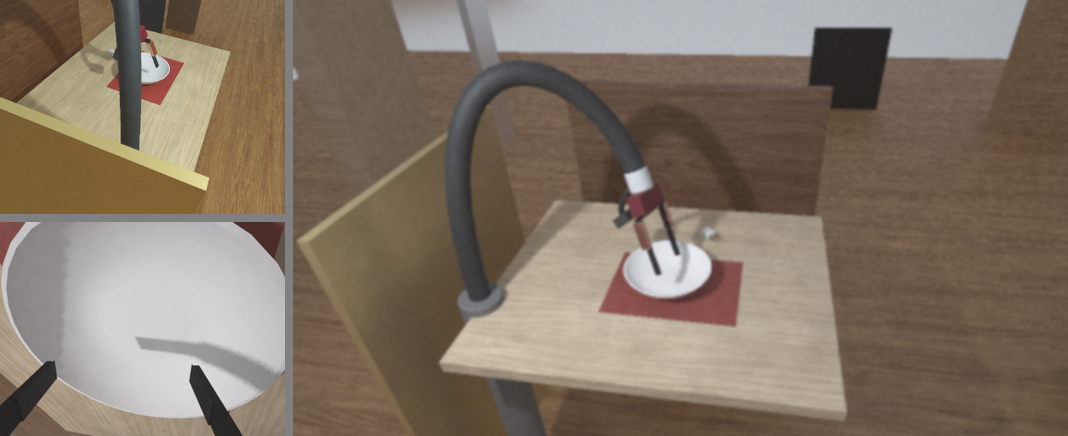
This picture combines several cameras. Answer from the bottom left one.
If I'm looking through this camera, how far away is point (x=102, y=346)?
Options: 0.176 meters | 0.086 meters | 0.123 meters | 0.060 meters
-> 0.176 meters
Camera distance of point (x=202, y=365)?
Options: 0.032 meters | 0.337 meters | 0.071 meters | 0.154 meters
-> 0.154 meters
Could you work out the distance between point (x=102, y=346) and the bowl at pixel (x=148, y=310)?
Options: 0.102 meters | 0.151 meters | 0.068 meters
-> 0.068 meters
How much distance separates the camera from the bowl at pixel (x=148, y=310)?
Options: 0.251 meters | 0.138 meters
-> 0.138 meters
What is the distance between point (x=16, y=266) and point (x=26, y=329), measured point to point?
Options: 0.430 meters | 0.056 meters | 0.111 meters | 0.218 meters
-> 0.056 meters
